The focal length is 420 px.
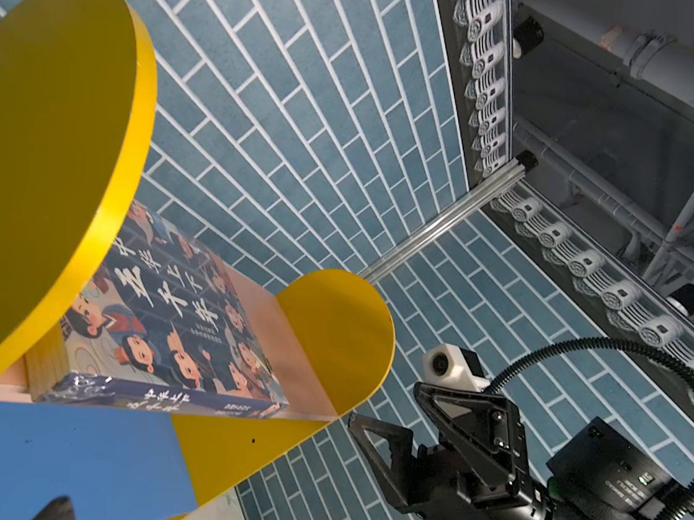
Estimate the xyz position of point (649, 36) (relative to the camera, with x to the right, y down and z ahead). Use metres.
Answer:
(1.339, -0.969, 2.350)

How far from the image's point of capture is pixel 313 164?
2.353 feet

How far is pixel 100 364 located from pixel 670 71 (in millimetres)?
2730

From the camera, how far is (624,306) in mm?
918

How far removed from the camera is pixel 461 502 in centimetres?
9.3

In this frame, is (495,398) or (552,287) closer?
(495,398)

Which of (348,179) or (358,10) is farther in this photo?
(348,179)

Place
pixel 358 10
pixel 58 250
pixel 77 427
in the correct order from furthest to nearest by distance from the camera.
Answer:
pixel 358 10 → pixel 77 427 → pixel 58 250

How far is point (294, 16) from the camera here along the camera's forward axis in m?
0.519

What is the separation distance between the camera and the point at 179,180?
588 millimetres

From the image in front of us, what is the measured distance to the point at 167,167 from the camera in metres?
0.560

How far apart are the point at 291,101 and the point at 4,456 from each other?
54.2 cm

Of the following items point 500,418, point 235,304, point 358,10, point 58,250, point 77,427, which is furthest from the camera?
point 358,10

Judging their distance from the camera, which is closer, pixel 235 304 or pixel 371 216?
pixel 235 304

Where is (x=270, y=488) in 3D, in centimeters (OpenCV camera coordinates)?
(-19.2, 52.1, 99.1)

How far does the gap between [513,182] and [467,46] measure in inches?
16.53

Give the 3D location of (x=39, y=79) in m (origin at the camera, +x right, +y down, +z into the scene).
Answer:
(-0.150, -0.083, 0.177)

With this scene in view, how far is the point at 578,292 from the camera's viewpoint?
0.950m

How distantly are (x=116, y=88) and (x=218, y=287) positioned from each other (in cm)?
24.0

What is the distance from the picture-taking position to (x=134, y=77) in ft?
0.501

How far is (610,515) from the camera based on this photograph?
0.339m

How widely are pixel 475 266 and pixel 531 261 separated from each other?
0.347 feet

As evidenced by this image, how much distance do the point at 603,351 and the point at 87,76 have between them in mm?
960
